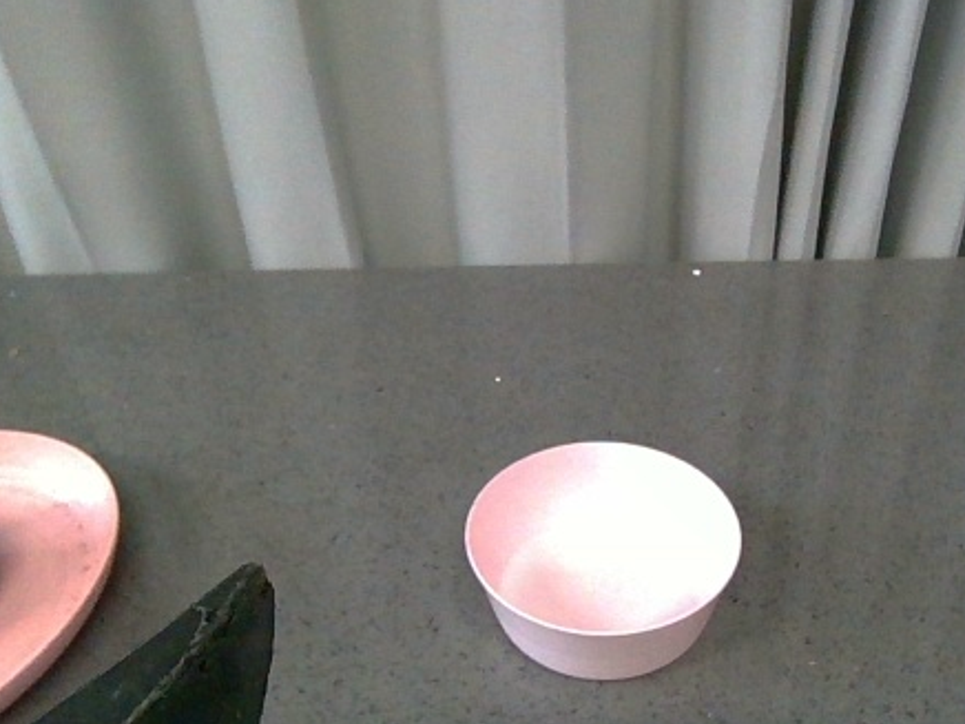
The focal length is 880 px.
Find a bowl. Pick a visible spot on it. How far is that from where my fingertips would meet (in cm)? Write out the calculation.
Where the fingertips would meet: pixel (634, 589), depth ≈ 10.0 cm
Bowl: pixel (605, 554), depth ≈ 43.1 cm
Forward = object depth - fingertip depth = 43.1 - 10.0 = 33.1 cm
Right of the fingertips ≈ 1.2 cm
Down from the fingertips ≈ 5.7 cm
Distance = √(forward² + right² + down²) = √(33.1² + 1.2² + 5.7²) = 33.6 cm
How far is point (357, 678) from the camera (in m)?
0.374
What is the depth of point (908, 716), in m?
0.358
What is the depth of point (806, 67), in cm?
63.0
